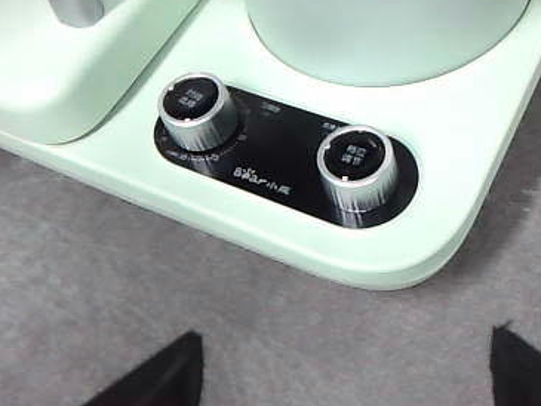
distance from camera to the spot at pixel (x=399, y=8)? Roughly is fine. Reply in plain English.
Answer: The spot at pixel (x=399, y=8) sits about 28 cm away.
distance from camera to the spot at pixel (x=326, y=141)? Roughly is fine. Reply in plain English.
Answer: The spot at pixel (x=326, y=141) sits about 29 cm away.
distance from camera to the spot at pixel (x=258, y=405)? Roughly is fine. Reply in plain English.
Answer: The spot at pixel (x=258, y=405) sits about 31 cm away.
